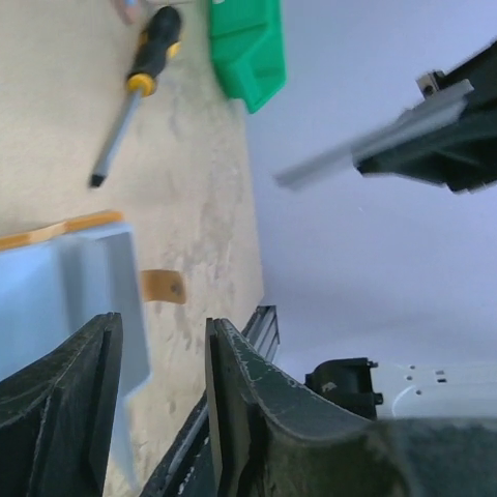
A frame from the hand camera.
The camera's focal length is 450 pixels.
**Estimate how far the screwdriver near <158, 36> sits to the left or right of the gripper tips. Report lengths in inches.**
left: 0.5 inches

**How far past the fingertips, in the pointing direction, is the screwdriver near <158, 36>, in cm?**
approximately 25.9 centimetres

